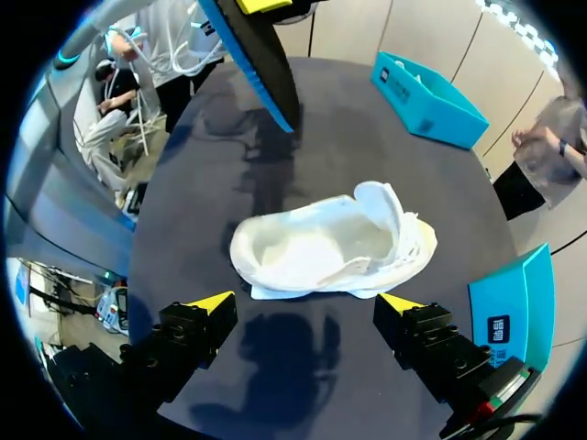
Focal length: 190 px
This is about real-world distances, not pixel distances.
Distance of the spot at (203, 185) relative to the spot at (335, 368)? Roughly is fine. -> 37 cm
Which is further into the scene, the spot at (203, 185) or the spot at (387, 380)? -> The spot at (203, 185)
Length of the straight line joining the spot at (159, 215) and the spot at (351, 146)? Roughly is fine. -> 41 cm
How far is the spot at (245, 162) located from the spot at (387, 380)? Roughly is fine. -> 45 cm
